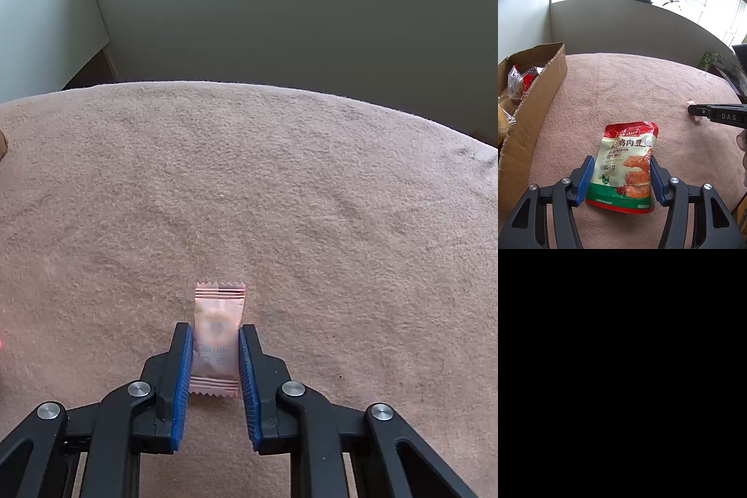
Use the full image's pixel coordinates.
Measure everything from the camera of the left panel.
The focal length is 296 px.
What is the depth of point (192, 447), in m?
0.109
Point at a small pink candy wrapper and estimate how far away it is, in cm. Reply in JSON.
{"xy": [217, 338], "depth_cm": 11.9}
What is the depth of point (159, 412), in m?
0.071
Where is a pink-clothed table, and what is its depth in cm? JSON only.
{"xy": [306, 204], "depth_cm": 15.3}
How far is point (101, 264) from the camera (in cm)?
15.3
